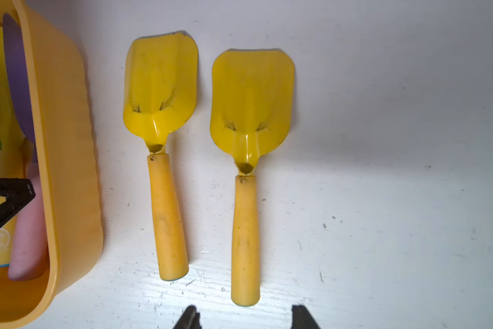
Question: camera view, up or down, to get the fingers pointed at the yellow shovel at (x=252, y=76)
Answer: up

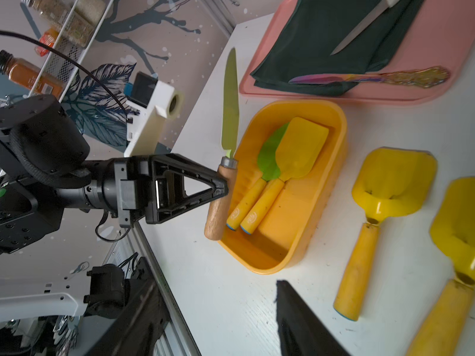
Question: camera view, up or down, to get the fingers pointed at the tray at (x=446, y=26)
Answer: up

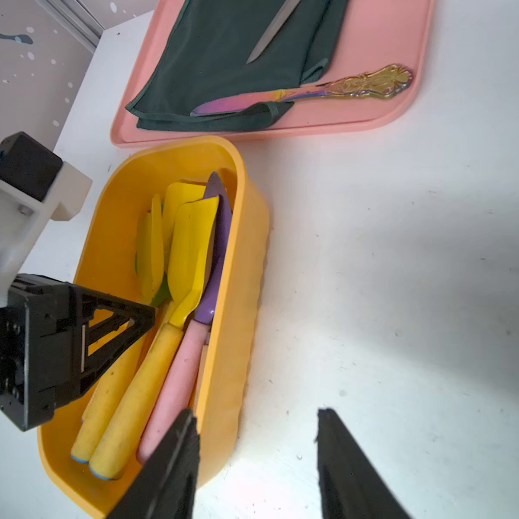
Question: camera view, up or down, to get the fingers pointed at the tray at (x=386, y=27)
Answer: up

